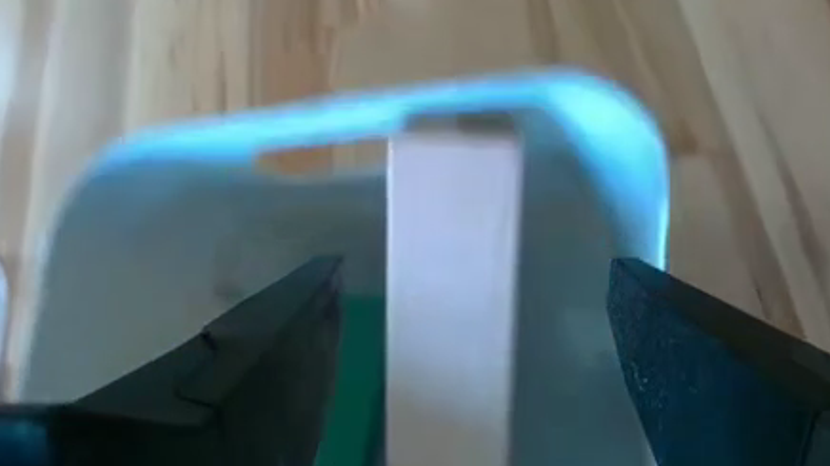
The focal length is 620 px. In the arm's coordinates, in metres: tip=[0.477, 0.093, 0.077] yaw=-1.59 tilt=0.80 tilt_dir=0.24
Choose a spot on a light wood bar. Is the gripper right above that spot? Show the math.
Light wood bar: pixel (455, 307)
Going straight down, the gripper lands at: (487, 287)
Gap right in the image ≈ -0.005 m
Gap up in the image ≈ -0.005 m
Image right, in the arm's axes = (cos(yaw), sin(yaw)) = (cos(-1.59), sin(-1.59)) = (-0.019, -1.000)
Image up, in the arm's axes = (-sin(yaw), cos(yaw)) = (1.000, -0.019)
Move = gap right · image right + gap up · image up = -0.005 · (-0.019, -1.000) + (-0.005) · (1.000, -0.019) = (-0.005, 0.005) m
Goal = tip + move = (0.477, 0.093) + (-0.005, 0.005) = (0.472, 0.098) m
Length of the move = √((-0.005)² + 0.005²) = 0.007 m
Lined up (within 0.02 m)? 0.007 < 0.02, so yes
